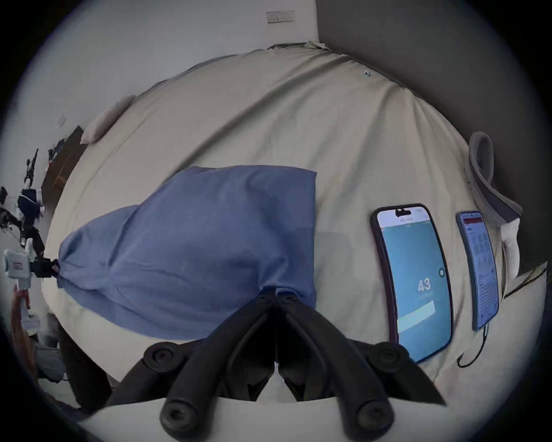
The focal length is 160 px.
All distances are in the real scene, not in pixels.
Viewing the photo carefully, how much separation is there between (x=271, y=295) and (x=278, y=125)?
0.733ft

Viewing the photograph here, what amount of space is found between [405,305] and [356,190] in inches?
4.95

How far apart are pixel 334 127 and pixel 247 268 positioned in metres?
0.218

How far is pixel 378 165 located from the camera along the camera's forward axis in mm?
169

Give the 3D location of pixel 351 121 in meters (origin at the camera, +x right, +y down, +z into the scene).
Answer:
(0.118, -0.156, 0.206)

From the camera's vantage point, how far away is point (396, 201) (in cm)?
14.9

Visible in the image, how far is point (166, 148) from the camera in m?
0.235

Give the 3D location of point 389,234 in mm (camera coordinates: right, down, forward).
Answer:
(108, 12, 131)

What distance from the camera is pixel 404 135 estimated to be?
186mm

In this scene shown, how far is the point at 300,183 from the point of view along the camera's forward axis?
16.1cm

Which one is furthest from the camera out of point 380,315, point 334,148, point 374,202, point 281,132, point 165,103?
point 165,103

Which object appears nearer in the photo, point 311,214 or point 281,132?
point 311,214

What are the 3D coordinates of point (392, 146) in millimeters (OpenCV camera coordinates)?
(166, -107, 179)

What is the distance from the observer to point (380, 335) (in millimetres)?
102

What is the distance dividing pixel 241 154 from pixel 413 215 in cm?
21.7

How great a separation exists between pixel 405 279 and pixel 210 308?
18.1 centimetres

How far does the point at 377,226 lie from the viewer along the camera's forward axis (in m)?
0.138

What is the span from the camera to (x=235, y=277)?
5.33 inches

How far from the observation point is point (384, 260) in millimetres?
124

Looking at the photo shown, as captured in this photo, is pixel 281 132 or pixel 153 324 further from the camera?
pixel 281 132

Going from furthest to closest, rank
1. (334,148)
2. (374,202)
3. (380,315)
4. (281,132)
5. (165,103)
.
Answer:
1. (165,103)
2. (281,132)
3. (334,148)
4. (374,202)
5. (380,315)

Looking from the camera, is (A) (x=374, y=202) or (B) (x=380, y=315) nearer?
(B) (x=380, y=315)

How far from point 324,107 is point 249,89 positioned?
19.6cm
